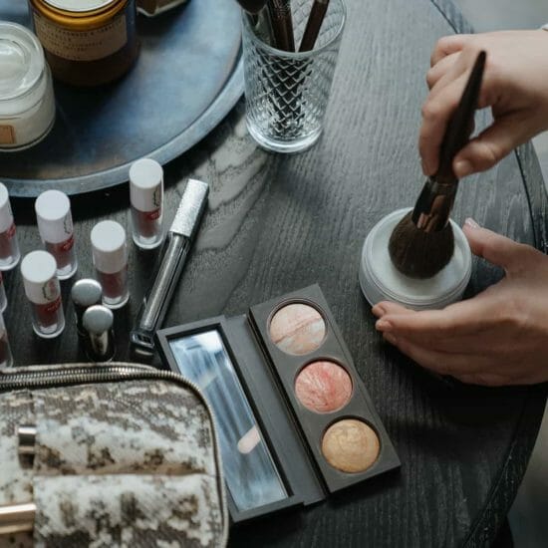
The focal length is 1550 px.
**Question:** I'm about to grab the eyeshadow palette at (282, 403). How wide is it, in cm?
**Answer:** About 13.3 cm.

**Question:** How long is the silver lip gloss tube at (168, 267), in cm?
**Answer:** About 12.4 cm.

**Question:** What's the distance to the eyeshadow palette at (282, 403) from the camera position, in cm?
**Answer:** About 100.6 cm.

